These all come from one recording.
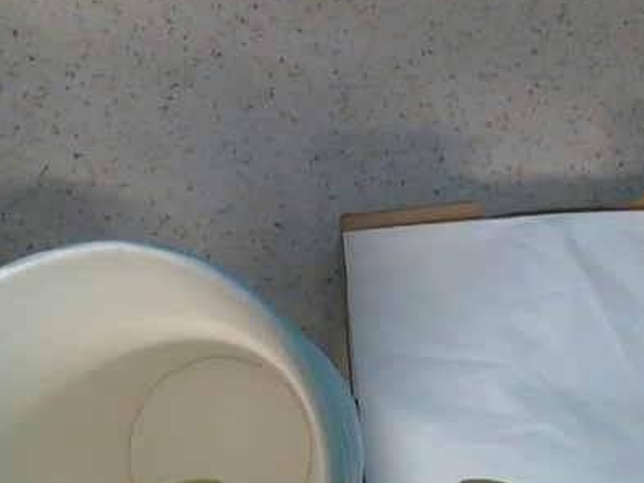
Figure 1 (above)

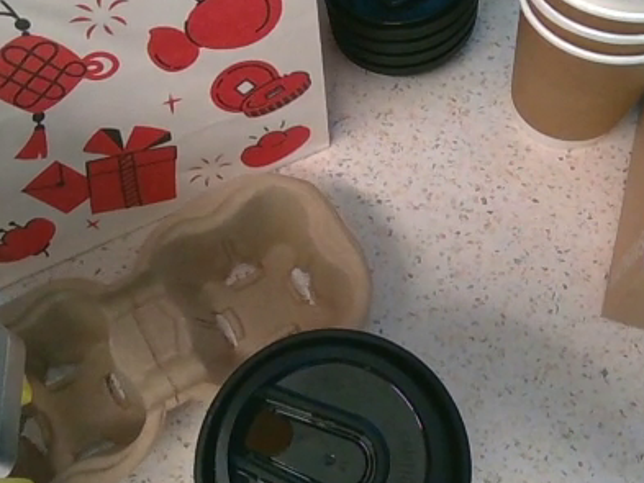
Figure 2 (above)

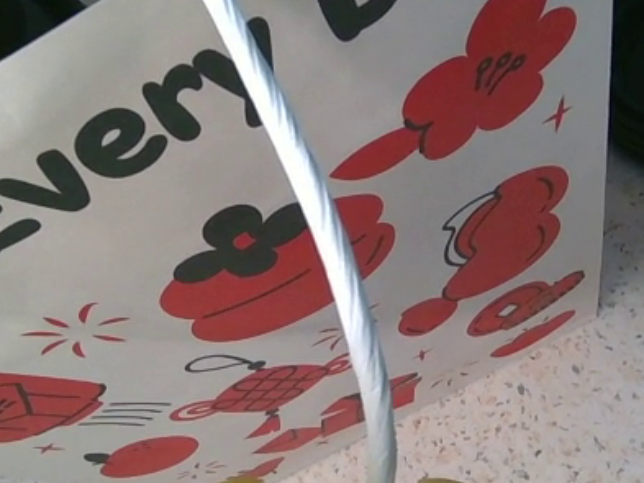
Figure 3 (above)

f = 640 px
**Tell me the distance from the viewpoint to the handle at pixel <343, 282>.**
Approximately 8 centimetres.

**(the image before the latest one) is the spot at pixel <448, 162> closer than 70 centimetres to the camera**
yes

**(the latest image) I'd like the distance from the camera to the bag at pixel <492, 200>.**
Around 17 centimetres.

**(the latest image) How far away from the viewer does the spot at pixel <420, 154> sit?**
Looks like 14 centimetres.

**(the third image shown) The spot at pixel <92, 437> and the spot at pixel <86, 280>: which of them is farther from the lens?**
Looks like the spot at pixel <92, 437>.

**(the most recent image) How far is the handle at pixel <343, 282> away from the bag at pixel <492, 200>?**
My estimate is 10 centimetres.

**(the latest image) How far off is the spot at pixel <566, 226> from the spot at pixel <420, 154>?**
That's roughly 9 centimetres.

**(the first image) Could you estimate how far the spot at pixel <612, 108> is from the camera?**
It's 34 centimetres away.

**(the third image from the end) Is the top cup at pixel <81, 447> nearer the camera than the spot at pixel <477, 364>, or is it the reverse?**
The top cup at pixel <81, 447> is the nearer one.

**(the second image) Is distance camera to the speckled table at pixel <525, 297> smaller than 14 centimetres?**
no

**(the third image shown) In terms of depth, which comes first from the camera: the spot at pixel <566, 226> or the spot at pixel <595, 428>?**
The spot at pixel <566, 226> is closer to the camera.

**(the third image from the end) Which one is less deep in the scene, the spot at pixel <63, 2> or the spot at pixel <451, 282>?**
The spot at pixel <451, 282>, by the look of it.

